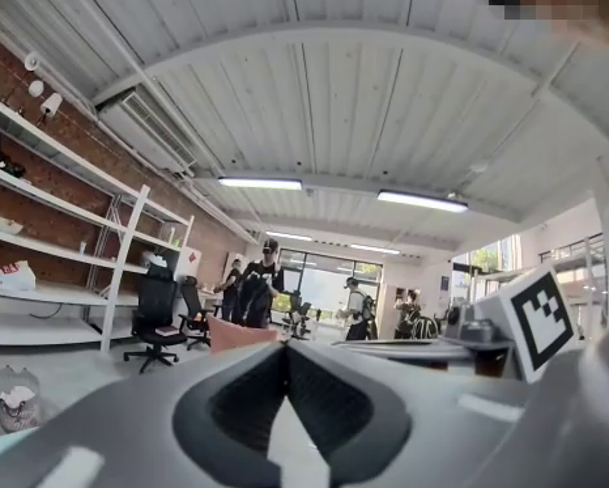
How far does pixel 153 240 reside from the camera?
2029 millimetres

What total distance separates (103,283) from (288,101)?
3.031 m

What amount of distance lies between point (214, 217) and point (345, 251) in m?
3.242

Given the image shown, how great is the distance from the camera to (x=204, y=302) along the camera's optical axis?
3.452 meters

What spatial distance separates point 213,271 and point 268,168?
2988 millimetres

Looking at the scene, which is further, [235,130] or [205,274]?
[205,274]

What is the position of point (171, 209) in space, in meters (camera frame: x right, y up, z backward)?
(-2.278, 0.608, -2.931)

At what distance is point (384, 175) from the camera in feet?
8.185

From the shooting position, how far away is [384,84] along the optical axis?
4.282ft

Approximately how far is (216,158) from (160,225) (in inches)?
56.26

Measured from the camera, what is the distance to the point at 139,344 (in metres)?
1.812

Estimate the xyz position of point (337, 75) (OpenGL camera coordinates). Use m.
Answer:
(0.302, 1.340, -1.306)

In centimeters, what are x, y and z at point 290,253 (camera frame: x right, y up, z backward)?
(-33.4, -22.5, -483.8)

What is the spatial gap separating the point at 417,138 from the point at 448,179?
869 mm

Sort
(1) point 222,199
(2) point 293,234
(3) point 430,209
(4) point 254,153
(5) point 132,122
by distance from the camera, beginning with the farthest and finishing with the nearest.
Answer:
(2) point 293,234 → (1) point 222,199 → (3) point 430,209 → (4) point 254,153 → (5) point 132,122

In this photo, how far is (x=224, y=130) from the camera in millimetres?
2050

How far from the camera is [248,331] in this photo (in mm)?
1429

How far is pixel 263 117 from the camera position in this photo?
1830mm

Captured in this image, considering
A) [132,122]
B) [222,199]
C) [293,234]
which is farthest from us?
[293,234]

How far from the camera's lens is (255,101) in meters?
1.633

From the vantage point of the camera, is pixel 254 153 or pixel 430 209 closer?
pixel 254 153

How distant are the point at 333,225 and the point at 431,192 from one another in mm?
2209

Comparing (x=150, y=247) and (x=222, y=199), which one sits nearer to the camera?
(x=150, y=247)
